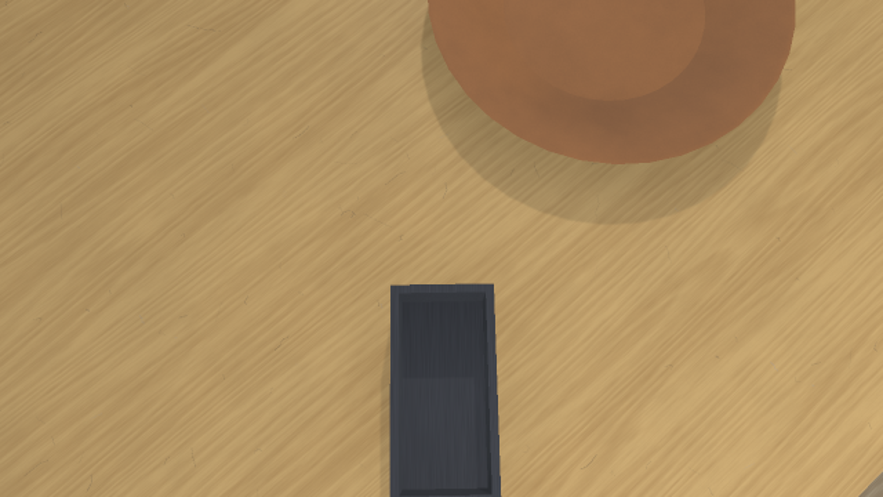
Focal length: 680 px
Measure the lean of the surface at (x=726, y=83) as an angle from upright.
68°
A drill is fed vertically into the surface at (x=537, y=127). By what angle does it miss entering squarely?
23°
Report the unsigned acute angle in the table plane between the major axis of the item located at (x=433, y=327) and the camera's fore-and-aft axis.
1°
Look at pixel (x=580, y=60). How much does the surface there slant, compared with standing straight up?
90°
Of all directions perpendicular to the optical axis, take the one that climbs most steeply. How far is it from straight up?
76°
